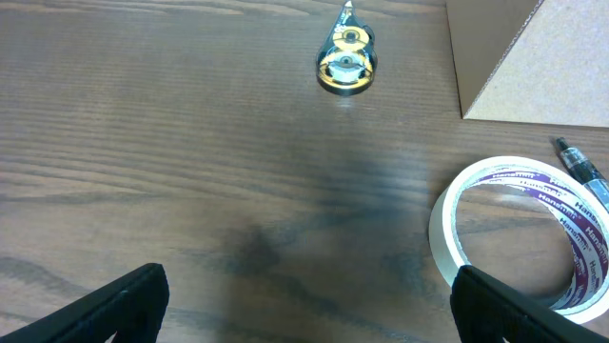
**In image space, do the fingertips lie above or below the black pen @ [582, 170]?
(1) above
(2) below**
(2)

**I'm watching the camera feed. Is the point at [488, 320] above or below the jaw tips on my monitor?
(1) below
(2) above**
(1)

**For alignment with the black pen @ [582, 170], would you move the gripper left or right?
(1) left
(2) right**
(2)

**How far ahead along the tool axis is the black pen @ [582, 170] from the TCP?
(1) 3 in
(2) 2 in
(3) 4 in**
(3)

